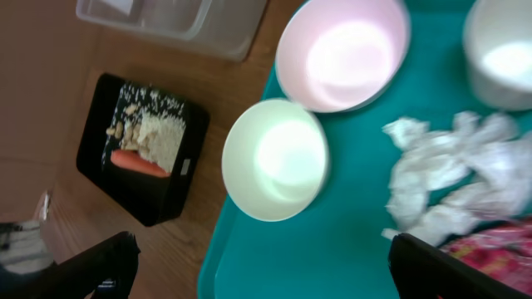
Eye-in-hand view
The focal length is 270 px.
**Would moving the gripper leftward in the image take it from the carrot toward the white tissue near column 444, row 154?**
No.

**If the white tissue tows the carrot behind it, which way is the pair heading in the image, left or right?**
Right.

**In a depth image where larger numbers mean farther from the camera, which would have the smaller value, the white tissue or the carrot?**
The white tissue.

**Would the carrot need a longer hook than the white tissue to pull it in to the camera?**
Yes.

